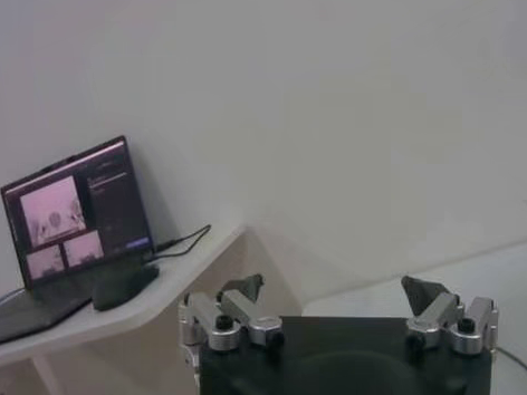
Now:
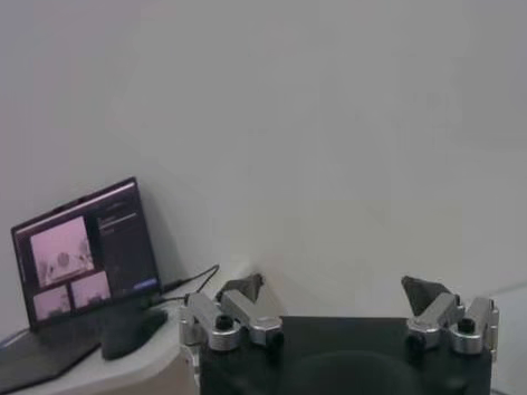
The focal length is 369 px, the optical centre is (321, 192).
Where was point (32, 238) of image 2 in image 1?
[22, 198]
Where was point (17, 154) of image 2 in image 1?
[2, 112]
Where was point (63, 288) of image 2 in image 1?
[55, 247]
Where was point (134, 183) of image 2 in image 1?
[124, 142]
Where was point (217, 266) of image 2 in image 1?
[209, 225]
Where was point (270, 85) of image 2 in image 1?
[261, 39]
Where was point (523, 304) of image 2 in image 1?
[511, 262]
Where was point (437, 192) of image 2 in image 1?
[430, 151]
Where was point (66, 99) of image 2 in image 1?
[50, 54]
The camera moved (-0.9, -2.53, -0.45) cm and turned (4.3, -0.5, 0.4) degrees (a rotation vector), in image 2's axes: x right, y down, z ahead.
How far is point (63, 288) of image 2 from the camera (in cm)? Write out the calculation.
In image 1: (55, 247)
Lens distortion: small
With the camera's turn undone = (55, 247) rotated by (-4.3, 0.5, -0.4) degrees = (57, 277)
Disparity in y = 277 − 288 = -11 px
Pixels from centre = 277 − 192 = 85 px
Depth = (focal length × move down − pixels from centre × move ahead) ÷ disparity = (369 × (-2.53) − 85 × (-0.45)) ÷ (-11) = (-933.57 − (-38.25)) ÷ (-11) = -895.32 ÷ (-11) = 81.4 cm
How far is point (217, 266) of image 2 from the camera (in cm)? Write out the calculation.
In image 1: (209, 225)
Lens distortion: small
With the camera's turn undone = (209, 225) rotated by (-4.3, 0.5, -0.4) degrees = (212, 254)
Disparity in y = 254 − 266 = -12 px
Pixels from centre = 254 − 192 = 62 px
Depth = (focal length × move down − pixels from centre × move ahead) ÷ disparity = (369 × (-2.53) − 62 × (-0.45)) ÷ (-12) = (-933.57 − (-27.9)) ÷ (-12) = -905.67 ÷ (-12) = 75.5 cm
